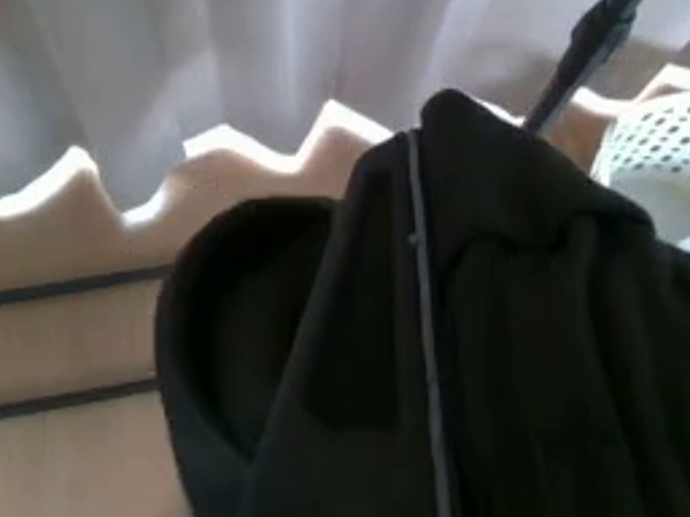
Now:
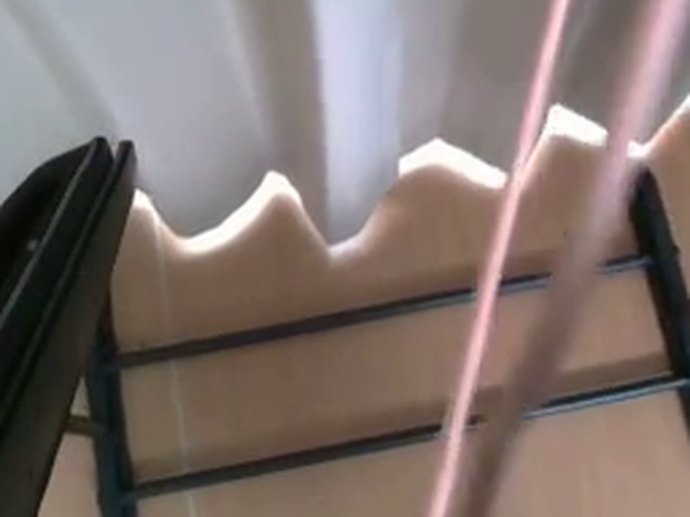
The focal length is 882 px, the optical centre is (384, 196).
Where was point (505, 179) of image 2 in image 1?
[288, 164]
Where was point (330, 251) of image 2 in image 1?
[125, 219]
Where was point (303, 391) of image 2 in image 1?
[90, 340]
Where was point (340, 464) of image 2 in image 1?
[120, 404]
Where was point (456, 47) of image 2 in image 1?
[216, 36]
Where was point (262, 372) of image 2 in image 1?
[55, 323]
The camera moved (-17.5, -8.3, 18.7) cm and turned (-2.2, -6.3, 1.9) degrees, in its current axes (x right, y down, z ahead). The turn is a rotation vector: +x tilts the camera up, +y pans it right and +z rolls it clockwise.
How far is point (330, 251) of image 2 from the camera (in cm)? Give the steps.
In image 1: (125, 219)
Lens distortion: small
Without the rotation = (125, 219) rotated by (2.2, 6.3, -1.9) degrees = (228, 192)
Disparity in x = 228 − 330 = -102 px
Pixels from centre = 228 − 384 = -156 px
Depth = (focal length × move right − pixels from centre × move ahead) / disparity = (882 × (-17.5) − (-156) × 18.7) / (-102) = (-15435 − (-2917.2)) / (-102) = -12517.8 / (-102) = 122.7 cm
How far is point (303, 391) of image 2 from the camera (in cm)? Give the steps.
In image 1: (90, 340)
Lens distortion: small
Without the rotation = (90, 340) rotated by (2.2, 6.3, -1.9) degrees = (200, 309)
Disparity in x = 200 − 303 = -103 px
Pixels from centre = 200 − 384 = -184 px
Depth = (focal length × move right − pixels from centre × move ahead) / disparity = (882 × (-17.5) − (-184) × 18.7) / (-103) = (-15435 − (-3440.8)) / (-103) = -11994.2 / (-103) = 116.4 cm
